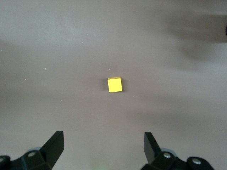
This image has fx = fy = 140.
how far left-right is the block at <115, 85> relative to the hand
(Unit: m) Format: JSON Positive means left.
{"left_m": -0.018}

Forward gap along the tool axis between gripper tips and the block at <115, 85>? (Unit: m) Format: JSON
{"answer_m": 0.355}

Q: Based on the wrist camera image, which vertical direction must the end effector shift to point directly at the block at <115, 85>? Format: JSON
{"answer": "up"}

